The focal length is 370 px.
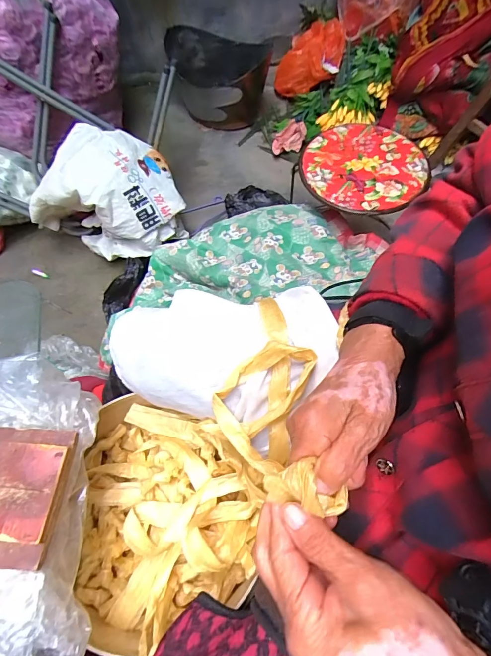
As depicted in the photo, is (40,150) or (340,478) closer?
(340,478)

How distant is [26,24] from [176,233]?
59.1 centimetres

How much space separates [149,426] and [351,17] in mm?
1536

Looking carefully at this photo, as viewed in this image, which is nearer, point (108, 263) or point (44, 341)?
point (44, 341)

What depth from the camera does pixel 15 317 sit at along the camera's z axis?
3.103 ft

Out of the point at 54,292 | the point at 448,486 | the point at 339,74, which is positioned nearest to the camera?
the point at 448,486

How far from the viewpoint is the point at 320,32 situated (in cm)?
130.2

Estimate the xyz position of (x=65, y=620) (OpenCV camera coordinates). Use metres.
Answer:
(-0.160, 0.261, 0.328)

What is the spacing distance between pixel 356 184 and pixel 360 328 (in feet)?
2.057

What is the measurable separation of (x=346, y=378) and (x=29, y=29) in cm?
115.6

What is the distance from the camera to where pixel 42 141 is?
41.74 inches

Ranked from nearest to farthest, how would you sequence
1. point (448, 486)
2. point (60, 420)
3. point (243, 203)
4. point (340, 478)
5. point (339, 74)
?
point (340, 478) < point (448, 486) < point (60, 420) < point (243, 203) < point (339, 74)

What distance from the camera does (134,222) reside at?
0.902 metres

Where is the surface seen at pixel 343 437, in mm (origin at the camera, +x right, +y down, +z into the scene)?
(62, 69, 232)

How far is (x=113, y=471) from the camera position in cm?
51.5

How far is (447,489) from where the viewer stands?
25.3 cm

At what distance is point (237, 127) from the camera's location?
4.393 feet

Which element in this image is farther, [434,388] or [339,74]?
[339,74]

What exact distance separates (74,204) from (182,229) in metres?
0.272

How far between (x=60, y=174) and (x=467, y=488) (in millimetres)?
955

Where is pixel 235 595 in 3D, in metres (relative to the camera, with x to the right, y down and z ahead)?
(-0.013, 0.338, 0.466)

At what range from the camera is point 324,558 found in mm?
202

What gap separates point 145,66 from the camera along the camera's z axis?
1399 millimetres
